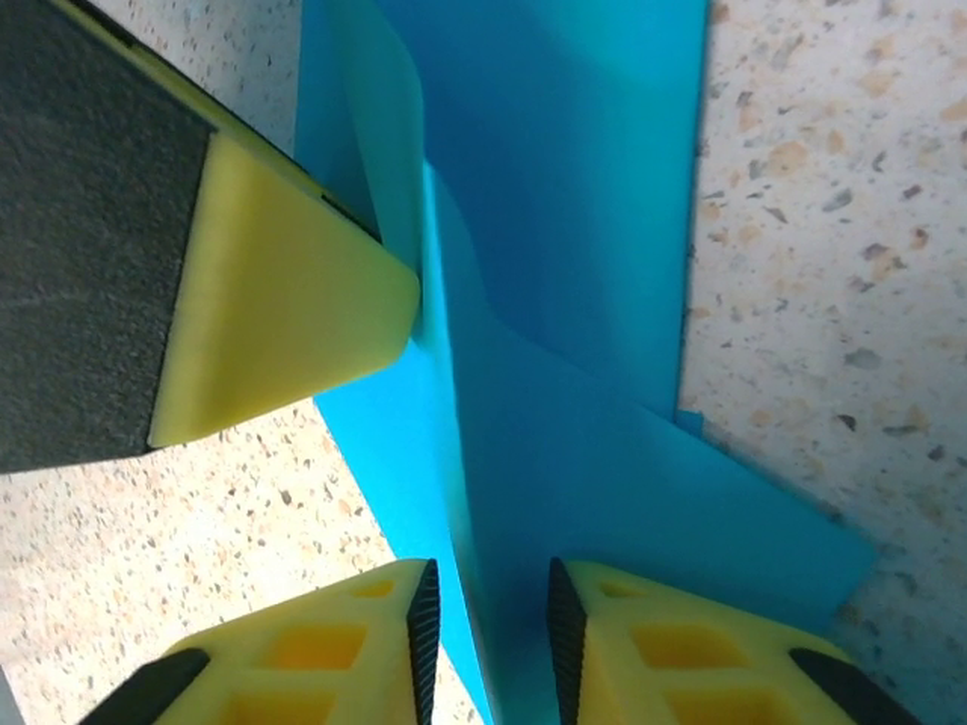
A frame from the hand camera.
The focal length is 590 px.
For this frame, decide whether the end effector is aligned with the paper at (574, 227) to within 0.025 meters.
no
If the end effector travels 0.01 meters straight along where it's pointed, does it stop short of the paper at (574, 227)?
yes
